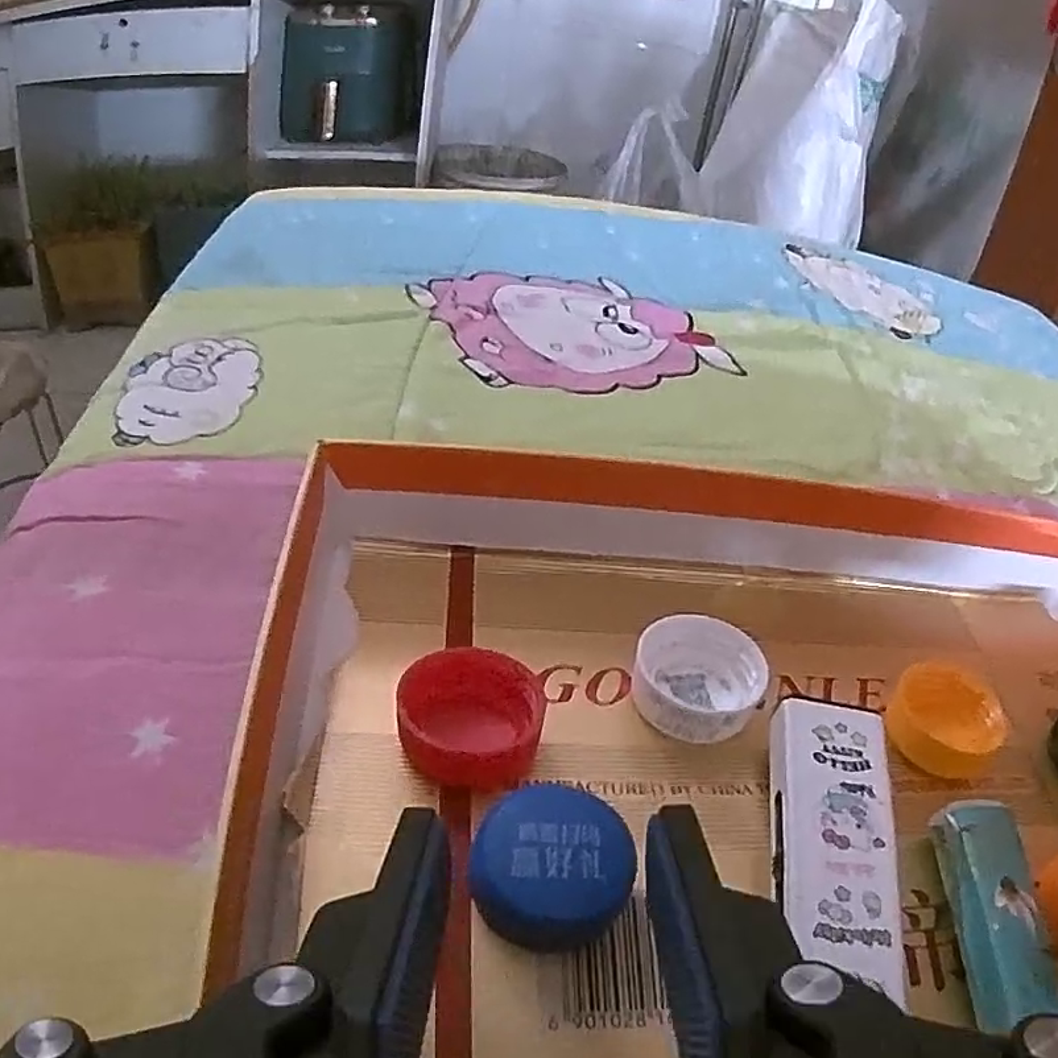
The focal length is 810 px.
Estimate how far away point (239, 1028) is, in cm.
7.0
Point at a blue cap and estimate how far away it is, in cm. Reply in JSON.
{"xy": [553, 875], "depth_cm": 13.5}
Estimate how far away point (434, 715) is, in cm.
16.3
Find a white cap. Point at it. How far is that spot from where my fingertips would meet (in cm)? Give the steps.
Where the fingertips would meet: pixel (554, 833), depth ≈ 13.1 cm
White cap: pixel (698, 680), depth ≈ 17.9 cm
Forward = object depth - fingertip depth = 17.9 - 13.1 = 4.8 cm
Right of the fingertips ≈ 3.2 cm
Down from the fingertips ≈ -2.2 cm
Total distance = √(forward² + right² + down²) = √(4.8² + 3.2² + (-2.2)²) = 6.2 cm
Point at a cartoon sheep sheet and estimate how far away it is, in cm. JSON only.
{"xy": [563, 334], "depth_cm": 30.9}
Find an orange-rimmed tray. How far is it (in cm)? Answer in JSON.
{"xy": [735, 494], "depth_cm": 20.3}
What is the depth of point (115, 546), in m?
0.196
